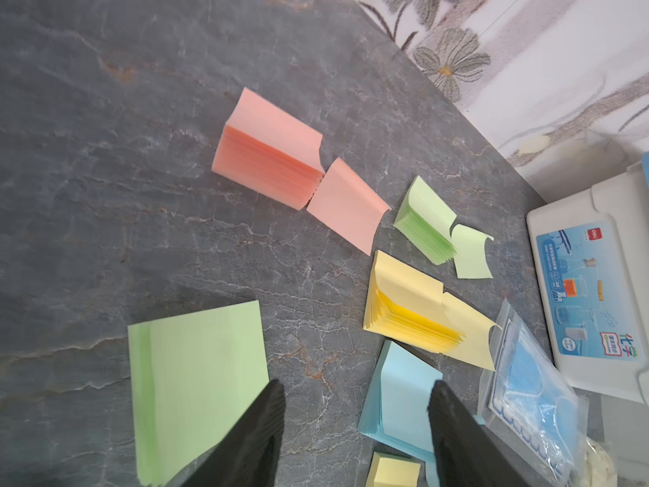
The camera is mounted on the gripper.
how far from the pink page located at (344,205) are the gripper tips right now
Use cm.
18.7 cm, roughly.
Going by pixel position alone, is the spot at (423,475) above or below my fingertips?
The spot at (423,475) appears below the fingertips in the image.
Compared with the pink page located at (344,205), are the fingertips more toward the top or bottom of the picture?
The fingertips are closer to the bottom edge than the pink page located at (344,205).
